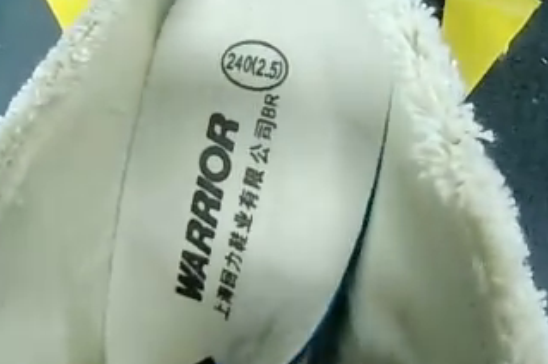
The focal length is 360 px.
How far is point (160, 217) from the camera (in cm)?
9.3
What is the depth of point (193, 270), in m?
0.09
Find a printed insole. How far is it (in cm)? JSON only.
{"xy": [265, 100], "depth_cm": 8.2}
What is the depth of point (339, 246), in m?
0.08
